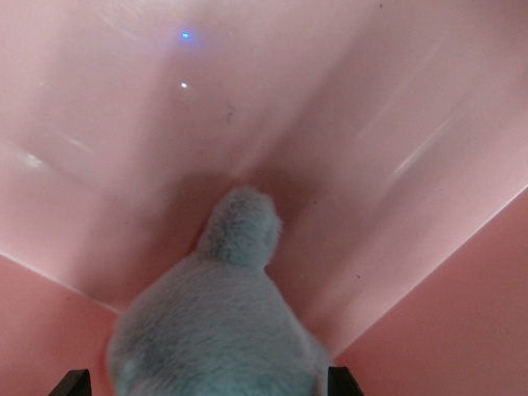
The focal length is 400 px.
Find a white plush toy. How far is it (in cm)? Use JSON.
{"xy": [218, 372], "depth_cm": 12.8}
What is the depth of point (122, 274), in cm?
19.5
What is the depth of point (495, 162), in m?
0.179
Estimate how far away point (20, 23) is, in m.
0.140
